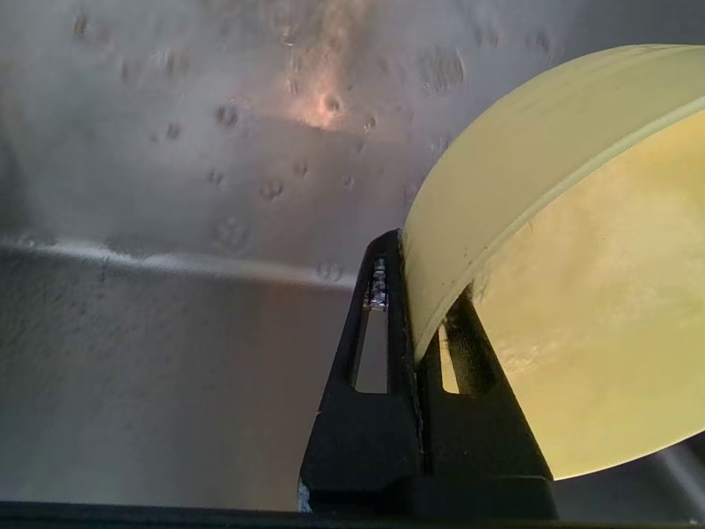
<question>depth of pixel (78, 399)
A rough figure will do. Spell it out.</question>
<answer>twenty-six centimetres</answer>
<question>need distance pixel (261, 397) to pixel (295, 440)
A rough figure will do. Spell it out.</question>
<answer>three centimetres</answer>
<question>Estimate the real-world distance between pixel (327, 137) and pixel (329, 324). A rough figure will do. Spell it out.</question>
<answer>thirteen centimetres</answer>
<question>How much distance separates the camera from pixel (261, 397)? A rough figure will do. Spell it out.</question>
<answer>twenty-nine centimetres</answer>
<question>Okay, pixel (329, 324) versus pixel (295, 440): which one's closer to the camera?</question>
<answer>pixel (295, 440)</answer>
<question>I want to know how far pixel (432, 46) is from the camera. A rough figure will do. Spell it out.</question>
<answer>thirty-two centimetres</answer>
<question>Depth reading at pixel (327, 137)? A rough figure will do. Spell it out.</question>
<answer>thirty-three centimetres</answer>
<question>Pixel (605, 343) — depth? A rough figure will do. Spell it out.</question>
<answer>seventeen centimetres</answer>
